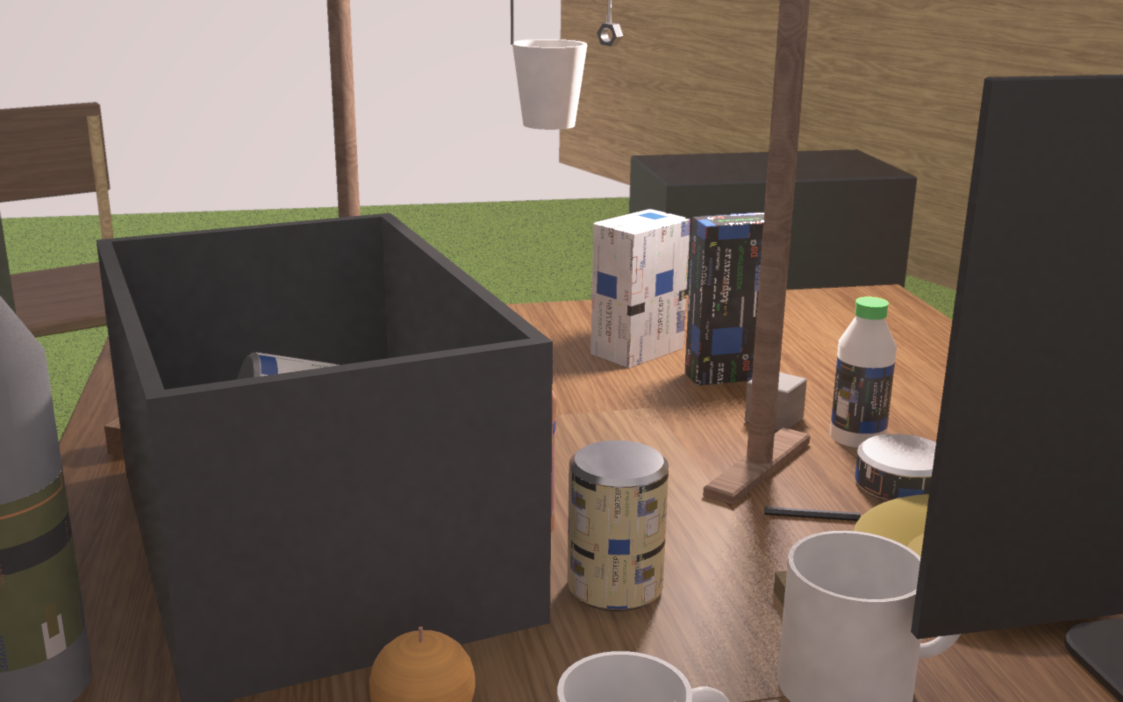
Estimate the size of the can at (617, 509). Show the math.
True span ≈ 12.6 cm
Endpoints: (616, 611), (619, 441)
Apparent span = √((619 − 616)² + (611 − 441)²) = 170 px
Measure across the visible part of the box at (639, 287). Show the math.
True span ≈ 17.4 cm
Endpoints: (638, 364), (641, 212)
Apparent span = √((641 − 638)² + (364 − 212)²) = 152 px
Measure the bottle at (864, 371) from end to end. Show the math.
True span ≈ 14.8 cm
Endpoints: (856, 447), (872, 298)
Apparent span = √((872 − 856)² + (447 − 298)²) = 150 px
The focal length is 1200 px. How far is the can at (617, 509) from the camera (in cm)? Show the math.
Depth = focal length × true span / apparent span = 1200 × 12.6 / 170 = 88.9 cm
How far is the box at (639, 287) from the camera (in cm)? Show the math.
Depth = focal length × true span / apparent span = 1200 × 17.4 / 152 = 137.4 cm
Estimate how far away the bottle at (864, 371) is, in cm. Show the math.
Depth = focal length × true span / apparent span = 1200 × 14.8 / 150 = 118.4 cm
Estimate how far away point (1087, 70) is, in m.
3.790
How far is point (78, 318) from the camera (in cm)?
259.2
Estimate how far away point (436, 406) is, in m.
0.785
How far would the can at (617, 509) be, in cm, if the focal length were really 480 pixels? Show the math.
Depth = focal length × true span / apparent span = 480 × 12.6 / 170 = 35.6 cm
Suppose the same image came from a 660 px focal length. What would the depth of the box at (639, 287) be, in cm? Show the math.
Depth = focal length × true span / apparent span = 660 × 17.4 / 152 = 75.6 cm
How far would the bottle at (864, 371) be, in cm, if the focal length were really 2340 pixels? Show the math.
Depth = focal length × true span / apparent span = 2340 × 14.8 / 150 = 230.9 cm
